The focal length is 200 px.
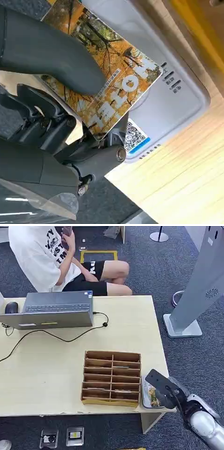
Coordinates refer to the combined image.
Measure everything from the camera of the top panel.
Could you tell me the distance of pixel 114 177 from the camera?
19.3cm

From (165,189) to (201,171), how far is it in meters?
0.038

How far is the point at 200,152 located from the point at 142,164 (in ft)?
0.169

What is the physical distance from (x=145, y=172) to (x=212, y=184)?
2.57 inches

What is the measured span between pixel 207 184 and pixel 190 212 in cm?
3.7

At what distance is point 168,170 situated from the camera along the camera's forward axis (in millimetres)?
189

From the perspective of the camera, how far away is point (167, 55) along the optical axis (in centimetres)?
13.4

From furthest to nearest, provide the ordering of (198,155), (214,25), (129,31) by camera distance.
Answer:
(198,155), (129,31), (214,25)

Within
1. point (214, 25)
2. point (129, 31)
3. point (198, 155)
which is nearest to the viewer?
point (214, 25)

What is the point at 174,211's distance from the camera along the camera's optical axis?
0.209 metres

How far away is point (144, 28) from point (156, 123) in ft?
0.223

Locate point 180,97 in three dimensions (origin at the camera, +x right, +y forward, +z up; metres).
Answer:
(0.048, 0.145, 0.010)

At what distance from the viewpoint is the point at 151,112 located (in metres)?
0.152

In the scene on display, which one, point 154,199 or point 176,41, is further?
point 154,199

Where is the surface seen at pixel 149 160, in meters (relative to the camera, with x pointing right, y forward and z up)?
(0.034, 0.185, -0.044)

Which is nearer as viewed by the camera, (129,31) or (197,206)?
(129,31)

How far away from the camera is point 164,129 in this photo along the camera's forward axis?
156mm

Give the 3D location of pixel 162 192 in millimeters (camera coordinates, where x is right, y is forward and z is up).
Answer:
(49, 199, -78)

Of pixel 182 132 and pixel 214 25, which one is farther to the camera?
pixel 182 132

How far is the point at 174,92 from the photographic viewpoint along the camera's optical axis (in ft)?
0.474

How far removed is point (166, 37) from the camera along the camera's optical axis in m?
0.146

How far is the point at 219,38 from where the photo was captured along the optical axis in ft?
0.297

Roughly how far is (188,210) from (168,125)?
0.363ft
